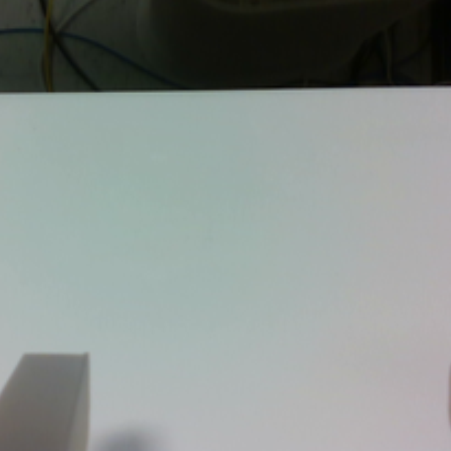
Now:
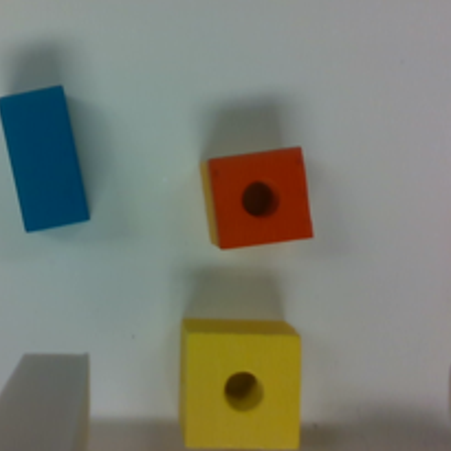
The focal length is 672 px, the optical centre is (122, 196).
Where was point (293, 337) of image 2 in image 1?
out of view
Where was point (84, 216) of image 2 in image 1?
out of view
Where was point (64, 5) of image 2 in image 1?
[150, 396]
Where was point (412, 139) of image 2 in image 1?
out of view
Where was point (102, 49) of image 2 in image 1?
[187, 438]
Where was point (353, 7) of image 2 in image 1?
[434, 396]
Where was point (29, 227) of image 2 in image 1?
out of view
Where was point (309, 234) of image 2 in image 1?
out of view
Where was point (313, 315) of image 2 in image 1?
out of view
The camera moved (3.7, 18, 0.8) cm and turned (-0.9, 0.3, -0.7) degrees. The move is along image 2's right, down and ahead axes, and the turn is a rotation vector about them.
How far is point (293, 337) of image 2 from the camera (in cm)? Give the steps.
Match in image 1: out of view, so can't triangulate
Depth ≈ 29.2 cm
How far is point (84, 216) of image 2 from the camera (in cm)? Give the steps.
Match in image 1: out of view, so can't triangulate
Depth ≈ 29.4 cm
